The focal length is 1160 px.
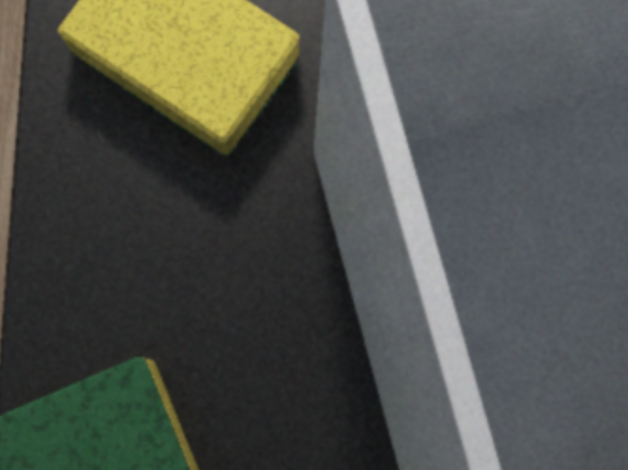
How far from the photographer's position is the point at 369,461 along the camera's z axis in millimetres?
488

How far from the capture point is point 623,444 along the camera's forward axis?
0.49 m

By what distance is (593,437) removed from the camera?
1.600ft

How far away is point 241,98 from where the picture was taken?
47.5cm

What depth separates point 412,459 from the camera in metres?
0.41
